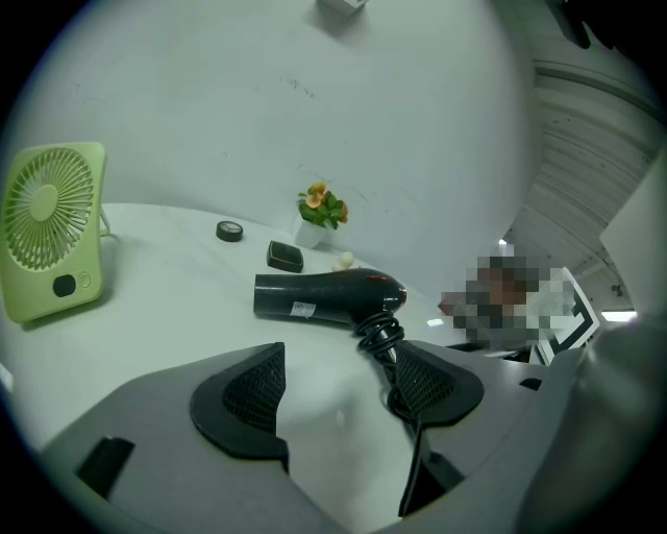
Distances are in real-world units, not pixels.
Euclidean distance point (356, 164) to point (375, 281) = 30.4 centimeters
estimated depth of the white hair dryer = Not in this picture
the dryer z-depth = 18.6 centimeters
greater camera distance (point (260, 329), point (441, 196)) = Point (441, 196)
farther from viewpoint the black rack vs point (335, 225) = No black rack in view
